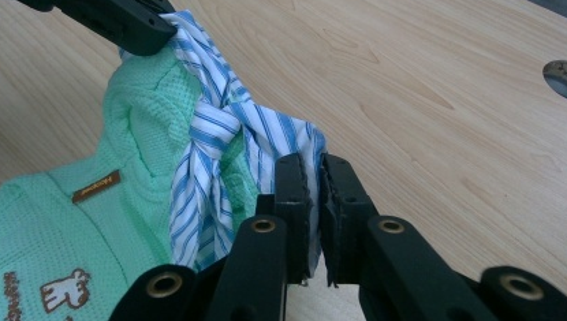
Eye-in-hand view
- I'd like the distance from the camera to the spot at (x=186, y=97).
- ~5.3 inches
- Estimate how far the spot at (x=435, y=120) lies from the spot at (x=208, y=78) in the physical scene.
- ~7.2 inches
- Could you estimate how far the spot at (x=208, y=78) is from the camera?
- ~4.9 inches
- Quick one: depth of the spot at (x=515, y=258)?
- ~7.1 inches
- How big is the depth gap between the spot at (x=435, y=120) and the spot at (x=212, y=279)?
- ~6.5 inches
